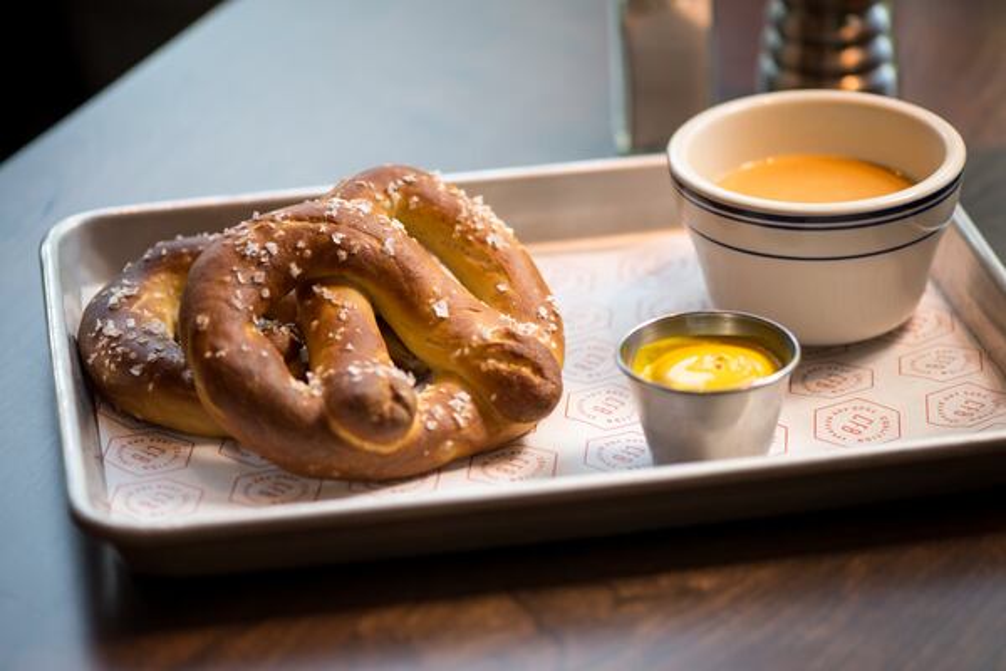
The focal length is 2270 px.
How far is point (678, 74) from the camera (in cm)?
98.9
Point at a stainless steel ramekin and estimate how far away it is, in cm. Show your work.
Position in the image: (711, 408)
Edges: (643, 423), (798, 349)
Size in the image = √((798 − 643)² + (423 − 349)²) = 172 px
Real size ≈ 5.6 cm
Depth = focal length × real size / size in the image = 2270 × 5.6 / 172 = 73.9 cm
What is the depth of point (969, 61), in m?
1.09
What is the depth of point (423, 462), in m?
0.74
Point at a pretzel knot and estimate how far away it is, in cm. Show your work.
Position in the image: (344, 341)
Edges: (183, 331), (559, 327)
Size in the image = √((559 − 183)² + (331 − 327)²) = 376 px
Real size ≈ 12.6 cm
Depth = focal length × real size / size in the image = 2270 × 12.6 / 376 = 76.1 cm
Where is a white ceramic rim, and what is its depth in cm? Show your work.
Position in the image: (815, 210)
Edges: (668, 153), (966, 153)
Size in the image = 966 − 668 = 298 px
Real size ≈ 10.7 cm
Depth = focal length × real size / size in the image = 2270 × 10.7 / 298 = 81.5 cm
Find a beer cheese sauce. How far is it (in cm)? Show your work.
Position in the image: (814, 178)
Edges: (720, 180), (911, 182)
Size in the image = √((911 − 720)² + (182 − 180)²) = 191 px
Real size ≈ 7.2 cm
Depth = focal length × real size / size in the image = 2270 × 7.2 / 191 = 85.6 cm
